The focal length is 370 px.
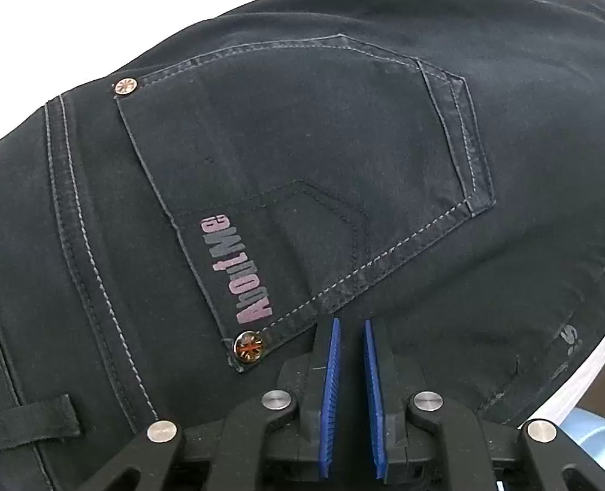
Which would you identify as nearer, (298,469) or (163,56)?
(298,469)

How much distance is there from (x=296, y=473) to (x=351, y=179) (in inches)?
4.25

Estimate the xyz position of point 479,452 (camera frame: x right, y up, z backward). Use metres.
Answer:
(0.033, -0.041, -0.058)

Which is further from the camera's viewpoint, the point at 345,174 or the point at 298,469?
the point at 345,174

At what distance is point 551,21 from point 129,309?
29.2cm

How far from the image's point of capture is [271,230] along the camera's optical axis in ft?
0.442

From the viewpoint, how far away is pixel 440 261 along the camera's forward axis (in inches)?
5.25

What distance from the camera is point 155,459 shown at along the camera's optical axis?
6.6cm

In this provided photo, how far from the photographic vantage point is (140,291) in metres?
0.120

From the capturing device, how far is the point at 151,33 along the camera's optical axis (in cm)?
21.5

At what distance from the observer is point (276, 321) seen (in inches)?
4.93

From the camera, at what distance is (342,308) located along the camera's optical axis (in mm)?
129

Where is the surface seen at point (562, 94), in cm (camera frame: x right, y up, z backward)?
(15.4, 9.4, -17.0)

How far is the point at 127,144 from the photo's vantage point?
0.139m

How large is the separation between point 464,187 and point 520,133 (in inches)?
2.15

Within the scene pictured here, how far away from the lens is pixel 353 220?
0.139 metres

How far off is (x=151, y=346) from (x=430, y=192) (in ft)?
0.398

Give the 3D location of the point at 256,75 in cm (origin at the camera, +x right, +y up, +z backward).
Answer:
(-2.3, 7.6, -15.4)

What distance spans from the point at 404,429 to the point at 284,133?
0.389ft

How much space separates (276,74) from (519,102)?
129mm
